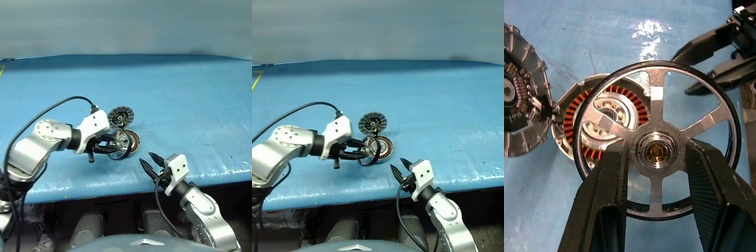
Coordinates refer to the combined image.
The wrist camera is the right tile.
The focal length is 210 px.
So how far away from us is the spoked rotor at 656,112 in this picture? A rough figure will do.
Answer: It's roughly 10 centimeters from the lens.
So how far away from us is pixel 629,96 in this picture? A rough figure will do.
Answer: It's roughly 21 centimeters from the lens.
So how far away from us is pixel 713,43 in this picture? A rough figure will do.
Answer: It's roughly 20 centimeters from the lens.
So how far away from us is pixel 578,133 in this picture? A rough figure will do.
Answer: It's roughly 12 centimeters from the lens.
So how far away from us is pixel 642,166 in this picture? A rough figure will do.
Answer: It's roughly 10 centimeters from the lens.
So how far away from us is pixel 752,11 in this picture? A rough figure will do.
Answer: It's roughly 18 centimeters from the lens.
